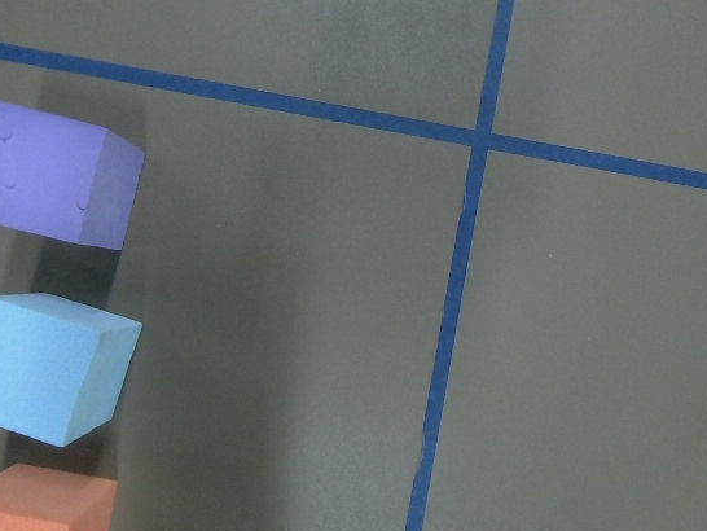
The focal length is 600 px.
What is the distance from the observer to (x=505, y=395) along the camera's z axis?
0.362 meters

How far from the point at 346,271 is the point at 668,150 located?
213mm

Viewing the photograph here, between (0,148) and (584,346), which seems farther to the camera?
(584,346)

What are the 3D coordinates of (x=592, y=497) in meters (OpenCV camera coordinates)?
(0.145, 0.142, 0.361)

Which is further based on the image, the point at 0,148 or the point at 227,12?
the point at 227,12

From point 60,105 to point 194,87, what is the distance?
0.267 ft

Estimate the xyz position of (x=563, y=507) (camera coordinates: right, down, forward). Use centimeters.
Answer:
(12.8, 14.7, 36.1)

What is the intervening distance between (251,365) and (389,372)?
83 millimetres

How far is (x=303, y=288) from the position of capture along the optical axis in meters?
0.361

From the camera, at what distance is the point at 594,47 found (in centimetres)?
36.8

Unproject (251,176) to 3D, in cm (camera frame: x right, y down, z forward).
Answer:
(-6.2, -5.4, 36.3)

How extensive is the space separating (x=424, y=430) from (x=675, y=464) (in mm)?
156

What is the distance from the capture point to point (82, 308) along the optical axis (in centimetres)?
34.0

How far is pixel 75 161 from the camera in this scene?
0.300 m

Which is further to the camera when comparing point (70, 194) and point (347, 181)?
point (347, 181)

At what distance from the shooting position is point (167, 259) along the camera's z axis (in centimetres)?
36.0

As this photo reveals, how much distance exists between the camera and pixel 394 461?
0.360 m

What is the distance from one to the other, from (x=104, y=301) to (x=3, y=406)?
0.085 metres

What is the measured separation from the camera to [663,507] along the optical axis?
36.2 centimetres

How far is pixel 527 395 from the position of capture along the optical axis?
362 millimetres

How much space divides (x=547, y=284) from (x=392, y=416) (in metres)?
0.124
